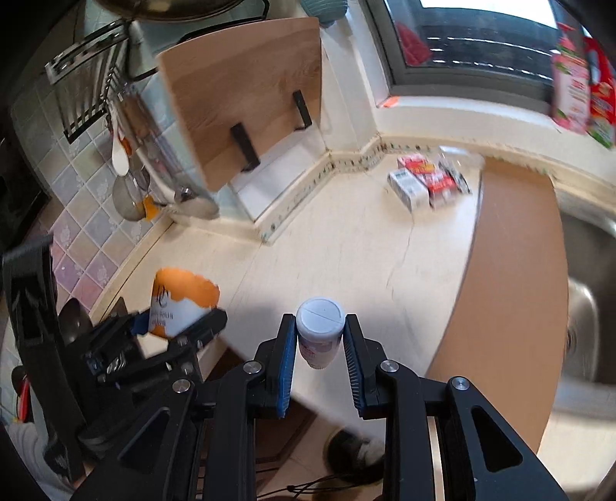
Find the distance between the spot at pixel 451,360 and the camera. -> 0.197 metres.
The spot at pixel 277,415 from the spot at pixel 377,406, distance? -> My estimate is 0.030 metres.
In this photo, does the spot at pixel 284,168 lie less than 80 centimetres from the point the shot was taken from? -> yep
